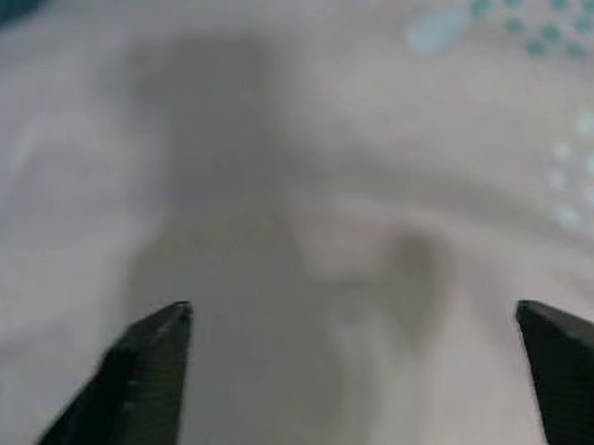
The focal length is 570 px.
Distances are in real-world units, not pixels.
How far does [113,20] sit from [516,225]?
7.45 inches

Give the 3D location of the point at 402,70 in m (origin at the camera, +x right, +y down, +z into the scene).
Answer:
(0.040, -0.057, 0.215)

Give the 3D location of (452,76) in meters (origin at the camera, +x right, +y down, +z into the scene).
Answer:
(0.058, -0.054, 0.211)

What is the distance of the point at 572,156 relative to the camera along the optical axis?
0.198 m

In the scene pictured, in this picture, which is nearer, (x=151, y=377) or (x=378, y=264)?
(x=151, y=377)

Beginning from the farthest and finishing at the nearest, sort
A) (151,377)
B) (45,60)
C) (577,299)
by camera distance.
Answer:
(45,60) > (577,299) > (151,377)

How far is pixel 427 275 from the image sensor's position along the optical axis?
197 millimetres

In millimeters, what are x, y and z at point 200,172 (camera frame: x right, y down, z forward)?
(-37, -19, 218)

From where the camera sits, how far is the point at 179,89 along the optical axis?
23.0 centimetres

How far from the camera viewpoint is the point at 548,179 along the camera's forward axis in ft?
0.647

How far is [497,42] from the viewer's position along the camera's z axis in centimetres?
21.2

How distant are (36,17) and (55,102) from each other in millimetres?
68

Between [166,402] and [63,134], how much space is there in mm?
173

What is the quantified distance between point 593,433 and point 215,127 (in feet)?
0.570

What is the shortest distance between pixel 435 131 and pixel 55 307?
15.8 cm

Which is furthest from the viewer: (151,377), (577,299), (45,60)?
(45,60)

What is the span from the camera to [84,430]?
75 millimetres

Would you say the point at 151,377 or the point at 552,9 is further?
the point at 552,9

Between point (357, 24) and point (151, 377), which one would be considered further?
point (357, 24)

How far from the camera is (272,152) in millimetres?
215

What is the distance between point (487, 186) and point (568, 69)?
2.11 inches

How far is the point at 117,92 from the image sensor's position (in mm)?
236

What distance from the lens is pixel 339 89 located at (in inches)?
8.54
